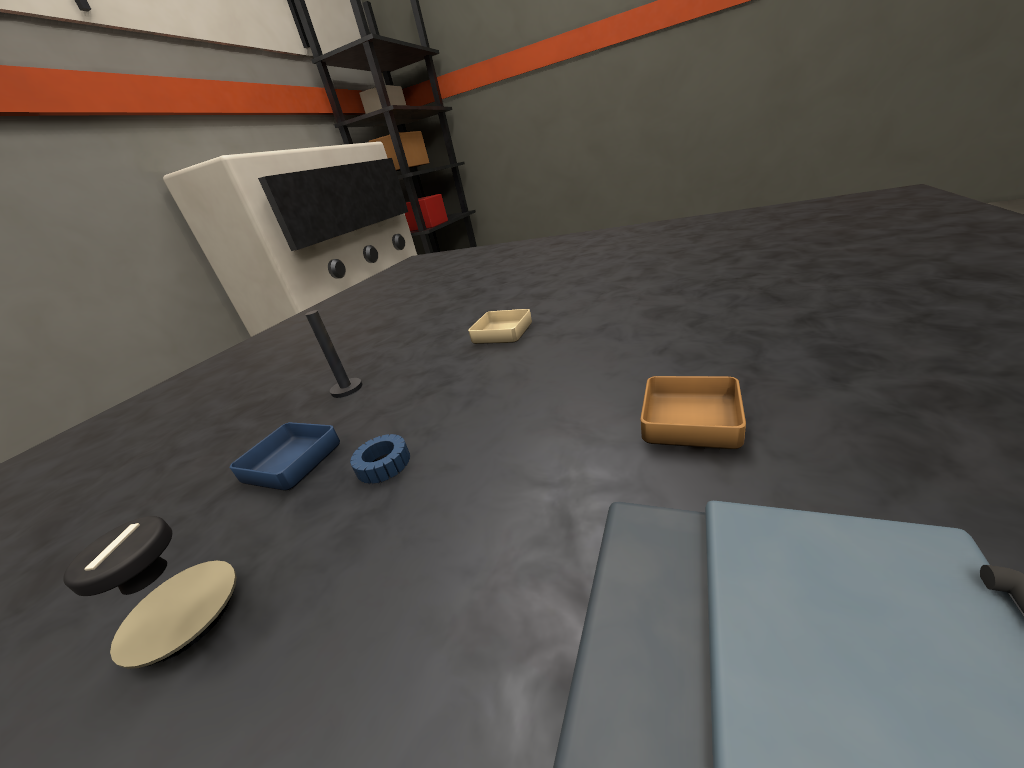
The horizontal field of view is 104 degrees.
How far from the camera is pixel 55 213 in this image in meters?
2.255

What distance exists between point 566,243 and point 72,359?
287.7cm

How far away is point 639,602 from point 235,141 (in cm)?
415.9

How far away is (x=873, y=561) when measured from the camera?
0.231m

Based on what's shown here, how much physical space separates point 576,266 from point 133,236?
301.4 cm

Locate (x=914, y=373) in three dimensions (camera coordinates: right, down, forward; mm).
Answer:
(455, -12, 458)

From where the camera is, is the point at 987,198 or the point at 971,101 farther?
the point at 987,198

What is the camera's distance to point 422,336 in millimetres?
895

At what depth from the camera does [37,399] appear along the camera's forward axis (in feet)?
7.220

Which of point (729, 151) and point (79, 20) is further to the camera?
point (729, 151)

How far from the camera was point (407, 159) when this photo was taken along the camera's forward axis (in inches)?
156.81

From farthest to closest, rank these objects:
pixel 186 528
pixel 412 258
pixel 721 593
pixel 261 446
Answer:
pixel 412 258, pixel 261 446, pixel 186 528, pixel 721 593

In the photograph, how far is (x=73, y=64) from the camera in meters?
2.313

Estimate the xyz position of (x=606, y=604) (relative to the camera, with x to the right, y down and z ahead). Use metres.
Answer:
(0.059, 0.137, 0.253)

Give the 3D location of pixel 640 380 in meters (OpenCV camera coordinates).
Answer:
(0.178, -0.005, 0.561)

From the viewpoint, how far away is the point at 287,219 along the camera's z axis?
2.651 m

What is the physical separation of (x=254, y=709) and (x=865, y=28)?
514.0 centimetres

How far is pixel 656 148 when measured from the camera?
4075 mm

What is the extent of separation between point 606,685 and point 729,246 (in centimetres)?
106.2

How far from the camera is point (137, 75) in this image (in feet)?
8.281

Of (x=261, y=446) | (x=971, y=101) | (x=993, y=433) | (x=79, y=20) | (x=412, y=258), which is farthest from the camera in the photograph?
(x=971, y=101)

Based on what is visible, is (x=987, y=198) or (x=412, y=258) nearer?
(x=412, y=258)

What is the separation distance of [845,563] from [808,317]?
1.667ft
